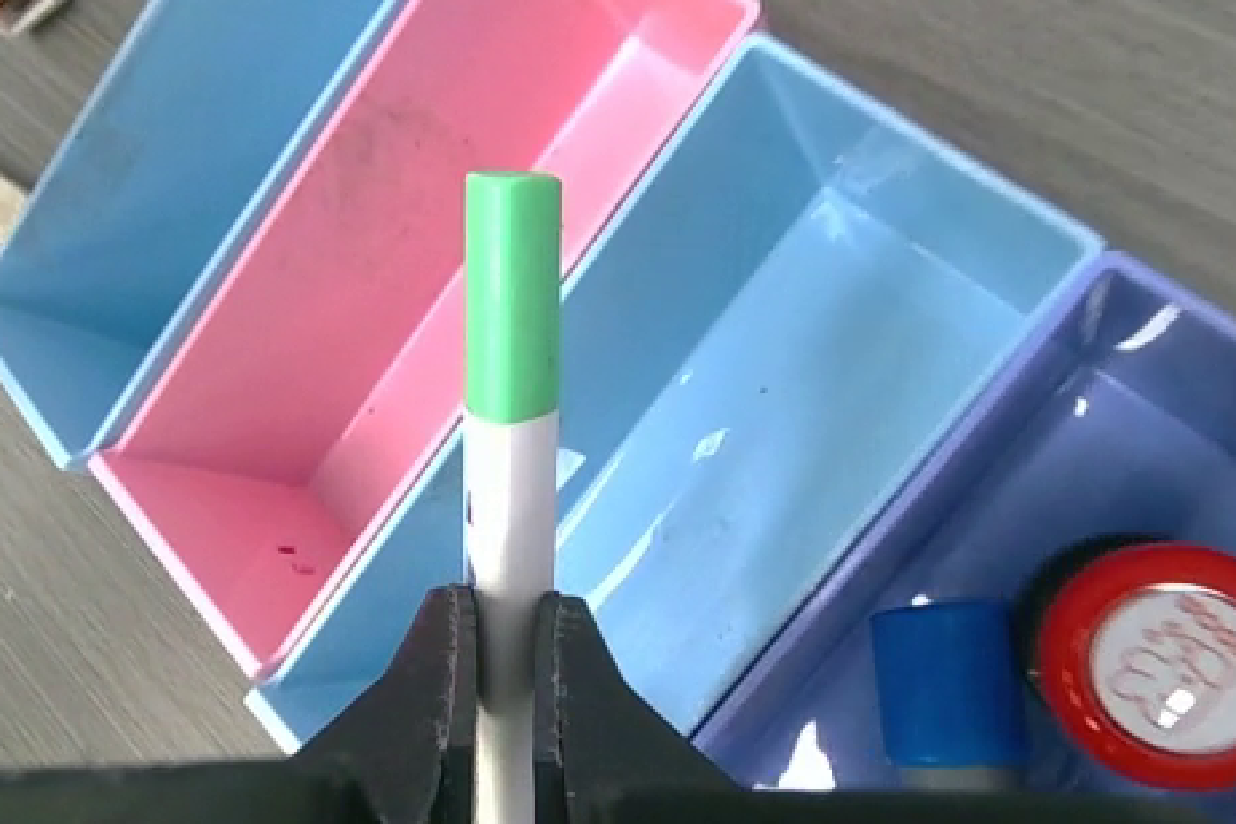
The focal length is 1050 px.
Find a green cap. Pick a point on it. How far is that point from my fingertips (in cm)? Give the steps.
Where the fingertips would meet: pixel (517, 617), depth ≈ 14.9 cm
Green cap: pixel (512, 210), depth ≈ 12.8 cm
Forward = object depth − fingertip depth = 12.8 − 14.9 = -2.1 cm
Right of the fingertips ≈ 0.0 cm
Down from the fingertips ≈ -5.2 cm
Distance = √(forward² + right² + down²) = √((-2.1)² + 0.0² + (-5.2)²) = 5.6 cm
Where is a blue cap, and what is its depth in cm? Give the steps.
Pixel: (951, 699)
Edges: (945, 602), (953, 765)
Apparent span = √((953 − 945)² + (765 − 602)²) = 163 px
True span ≈ 3.1 cm
Depth = focal length × true span / apparent span = 1050 × 3.1 / 163 = 20.0 cm
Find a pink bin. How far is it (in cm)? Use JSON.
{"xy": [560, 38], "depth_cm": 26.1}
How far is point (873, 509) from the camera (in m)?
0.172
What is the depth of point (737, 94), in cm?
19.6
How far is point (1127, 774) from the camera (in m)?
0.151
